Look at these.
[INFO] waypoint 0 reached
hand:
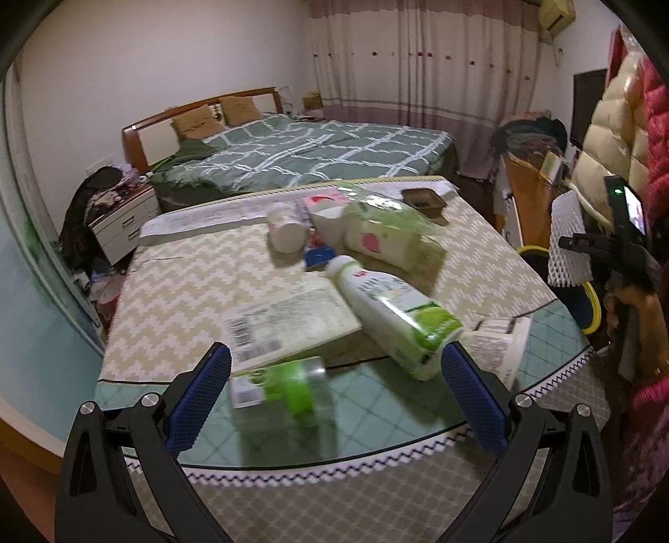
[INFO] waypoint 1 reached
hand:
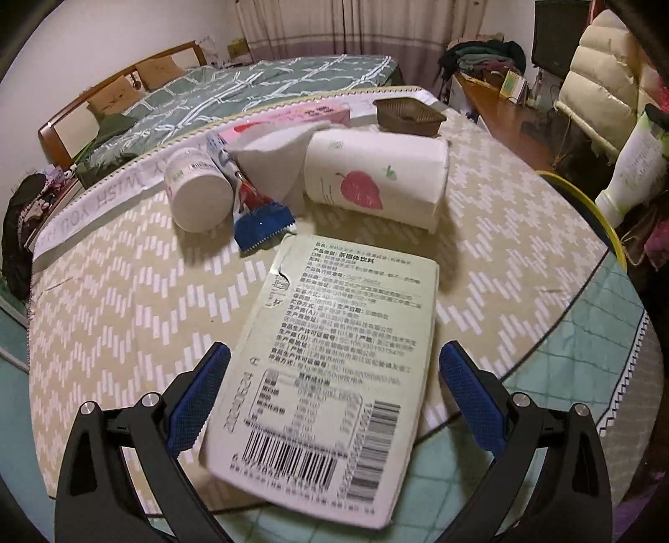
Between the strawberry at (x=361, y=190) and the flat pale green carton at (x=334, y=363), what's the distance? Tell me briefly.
Roughly 94 millimeters.
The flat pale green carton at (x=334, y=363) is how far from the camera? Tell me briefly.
About 90 millimeters from the camera.
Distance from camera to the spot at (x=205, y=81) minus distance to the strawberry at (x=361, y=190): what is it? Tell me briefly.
About 1319 millimeters.
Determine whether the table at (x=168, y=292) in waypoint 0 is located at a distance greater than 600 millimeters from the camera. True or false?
False
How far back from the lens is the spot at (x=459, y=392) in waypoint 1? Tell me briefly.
86 millimeters.
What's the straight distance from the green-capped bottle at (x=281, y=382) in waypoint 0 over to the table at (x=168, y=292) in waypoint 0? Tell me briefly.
I get 240 millimeters.
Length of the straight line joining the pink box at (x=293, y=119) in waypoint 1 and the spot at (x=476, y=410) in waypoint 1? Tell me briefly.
I get 246 millimeters.
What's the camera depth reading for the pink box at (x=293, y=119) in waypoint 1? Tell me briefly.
Roughly 201 millimeters from the viewpoint.
